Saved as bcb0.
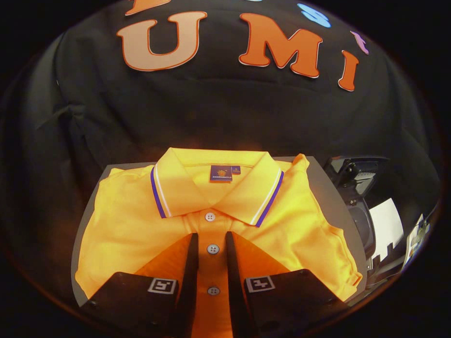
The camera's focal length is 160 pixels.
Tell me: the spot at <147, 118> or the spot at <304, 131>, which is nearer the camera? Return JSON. {"result": "spot at <147, 118>"}
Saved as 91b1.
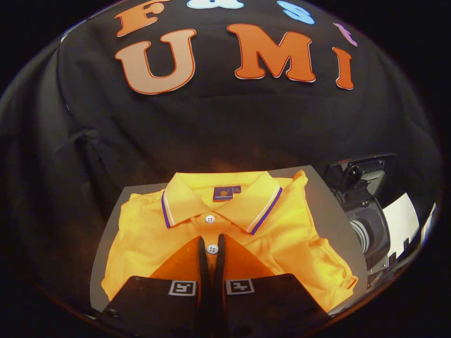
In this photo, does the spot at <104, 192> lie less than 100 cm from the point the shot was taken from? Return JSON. {"result": true}
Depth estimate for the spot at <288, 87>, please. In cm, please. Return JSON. {"result_cm": 51.2}
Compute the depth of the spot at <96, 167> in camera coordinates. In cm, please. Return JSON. {"result_cm": 56.5}
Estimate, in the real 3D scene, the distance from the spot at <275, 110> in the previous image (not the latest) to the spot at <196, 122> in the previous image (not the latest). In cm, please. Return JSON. {"result_cm": 34.2}
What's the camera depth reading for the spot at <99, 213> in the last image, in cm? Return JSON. {"result_cm": 53.9}
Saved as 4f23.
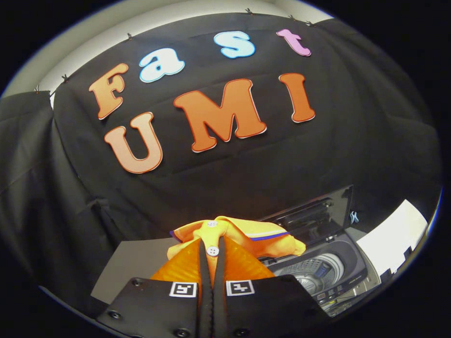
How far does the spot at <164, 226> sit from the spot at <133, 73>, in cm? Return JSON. {"result_cm": 102.4}
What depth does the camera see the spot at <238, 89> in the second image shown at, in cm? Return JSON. {"result_cm": 51.6}
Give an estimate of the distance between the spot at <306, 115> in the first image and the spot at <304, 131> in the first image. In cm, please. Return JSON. {"result_cm": 9.8}
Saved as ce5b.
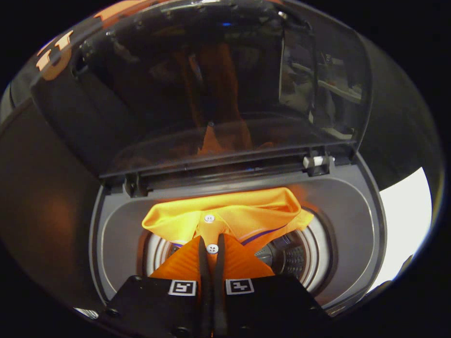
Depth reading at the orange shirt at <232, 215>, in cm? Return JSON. {"result_cm": 14.0}
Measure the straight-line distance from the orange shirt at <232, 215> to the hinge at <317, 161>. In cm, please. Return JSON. {"result_cm": 10.8}
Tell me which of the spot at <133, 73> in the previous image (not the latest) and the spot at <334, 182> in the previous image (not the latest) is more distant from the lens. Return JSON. {"result": "spot at <334, 182> in the previous image (not the latest)"}
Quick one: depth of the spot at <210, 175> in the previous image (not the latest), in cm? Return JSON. {"result_cm": 74.7}
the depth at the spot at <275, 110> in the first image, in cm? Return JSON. {"result_cm": 59.7}
